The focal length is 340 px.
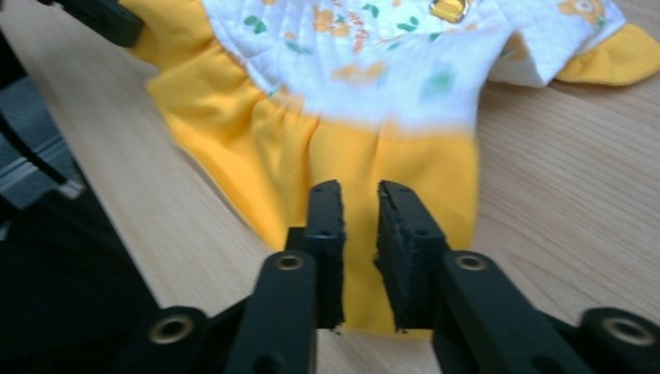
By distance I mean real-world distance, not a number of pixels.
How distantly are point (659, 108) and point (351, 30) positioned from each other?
0.174m

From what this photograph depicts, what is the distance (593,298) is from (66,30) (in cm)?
46.2

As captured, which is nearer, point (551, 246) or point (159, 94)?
point (551, 246)

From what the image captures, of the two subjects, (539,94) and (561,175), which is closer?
(561,175)

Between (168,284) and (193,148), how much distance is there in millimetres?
80

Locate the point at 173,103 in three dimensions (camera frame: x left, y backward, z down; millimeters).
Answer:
(97, -209, -52)

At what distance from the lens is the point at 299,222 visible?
16.7 cm

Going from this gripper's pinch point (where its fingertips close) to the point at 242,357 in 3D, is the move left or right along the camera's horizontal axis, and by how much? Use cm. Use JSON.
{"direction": "left", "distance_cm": 2.1}

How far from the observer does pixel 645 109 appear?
180 millimetres

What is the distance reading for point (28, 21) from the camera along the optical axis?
355 mm

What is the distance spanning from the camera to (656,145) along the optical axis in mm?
168

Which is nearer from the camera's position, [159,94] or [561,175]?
[561,175]

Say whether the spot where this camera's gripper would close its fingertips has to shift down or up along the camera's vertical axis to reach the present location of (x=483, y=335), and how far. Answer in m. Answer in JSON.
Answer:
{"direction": "down", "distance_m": 0.017}

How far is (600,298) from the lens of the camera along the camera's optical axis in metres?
0.136

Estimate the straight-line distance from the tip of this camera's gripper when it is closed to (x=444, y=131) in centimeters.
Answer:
5.0

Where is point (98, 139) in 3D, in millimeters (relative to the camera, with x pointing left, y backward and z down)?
(163, -238, -33)

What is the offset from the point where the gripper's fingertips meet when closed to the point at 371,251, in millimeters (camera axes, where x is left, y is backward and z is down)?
(-6, -9, 17)

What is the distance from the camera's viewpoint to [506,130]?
0.187 m

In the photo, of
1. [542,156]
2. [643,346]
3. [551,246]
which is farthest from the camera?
[542,156]

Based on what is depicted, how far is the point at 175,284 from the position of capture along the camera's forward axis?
0.168 meters

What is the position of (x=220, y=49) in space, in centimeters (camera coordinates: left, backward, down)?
(6.2, -19.3, -7.9)

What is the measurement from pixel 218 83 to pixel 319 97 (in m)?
0.064

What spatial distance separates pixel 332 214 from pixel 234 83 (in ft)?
0.464

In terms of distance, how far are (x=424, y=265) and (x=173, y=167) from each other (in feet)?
0.599

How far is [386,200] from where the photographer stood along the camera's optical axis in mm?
96

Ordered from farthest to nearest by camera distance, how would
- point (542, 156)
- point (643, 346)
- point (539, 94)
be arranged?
point (539, 94) → point (542, 156) → point (643, 346)

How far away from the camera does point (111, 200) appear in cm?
20.5
